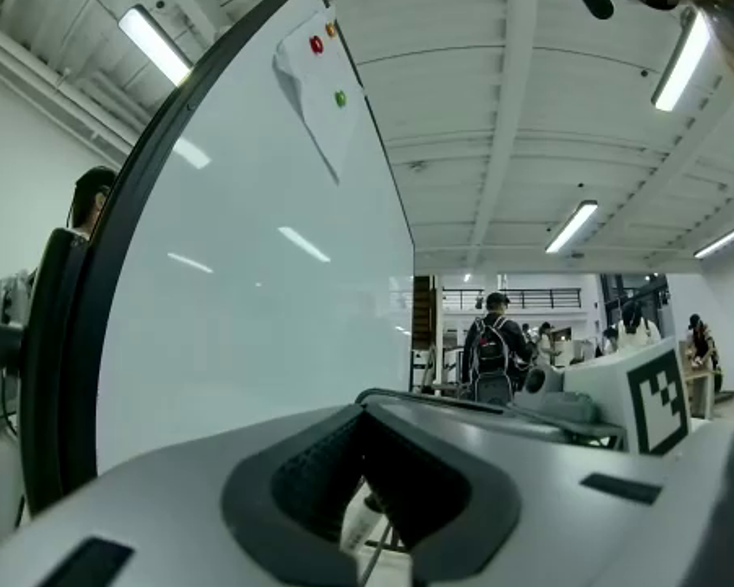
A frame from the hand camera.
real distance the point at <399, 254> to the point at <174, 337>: 78.0 centimetres
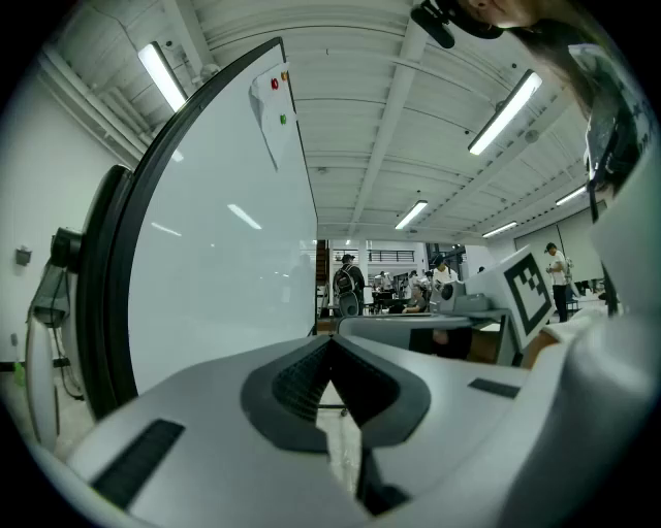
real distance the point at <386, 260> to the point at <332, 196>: 209.1 centimetres
